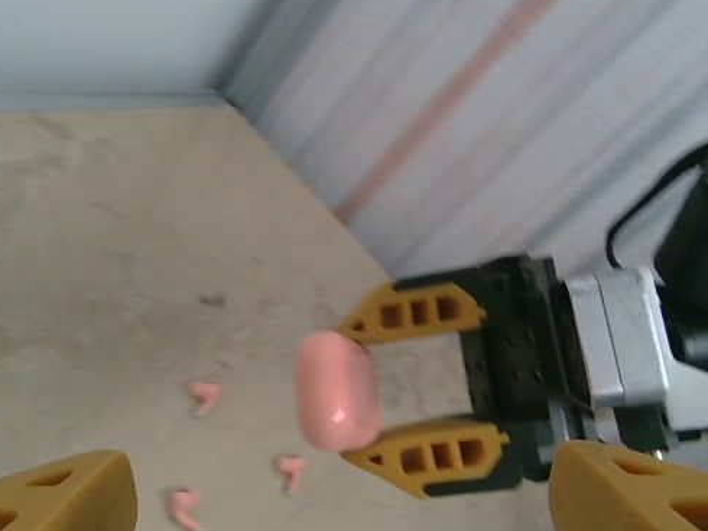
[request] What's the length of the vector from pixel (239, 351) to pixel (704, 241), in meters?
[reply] 0.392 meters
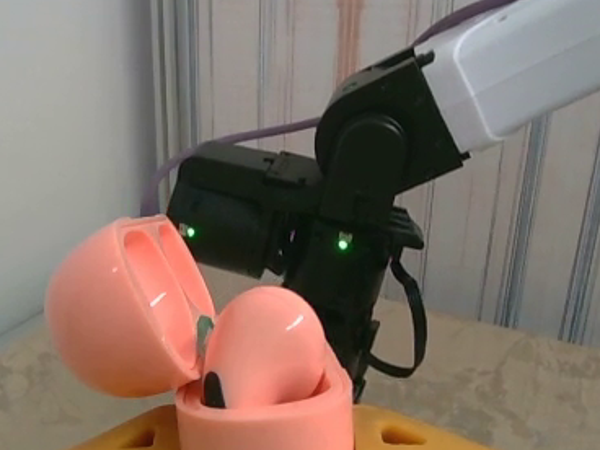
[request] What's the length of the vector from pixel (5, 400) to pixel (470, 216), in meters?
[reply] 0.541 meters
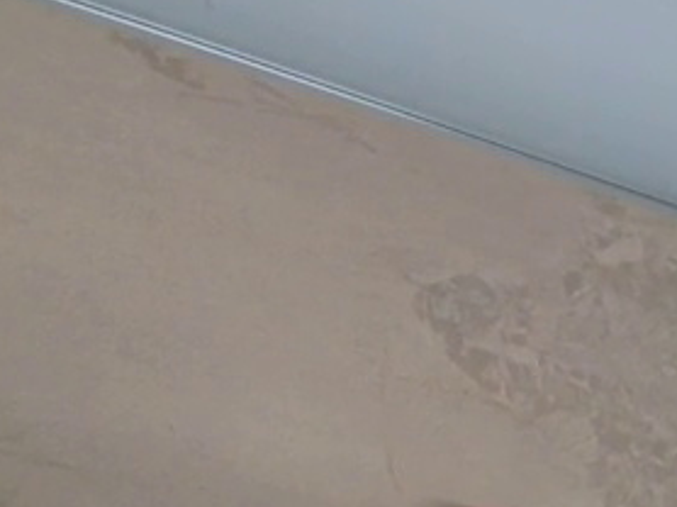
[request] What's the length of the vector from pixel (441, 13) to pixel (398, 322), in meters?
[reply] 0.271 meters
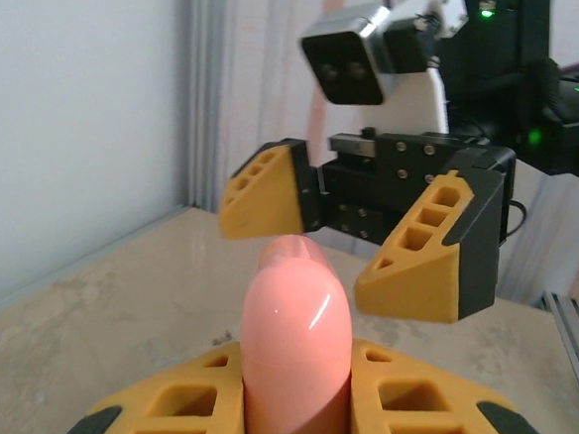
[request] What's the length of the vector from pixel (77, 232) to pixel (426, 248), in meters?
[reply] 0.703 meters
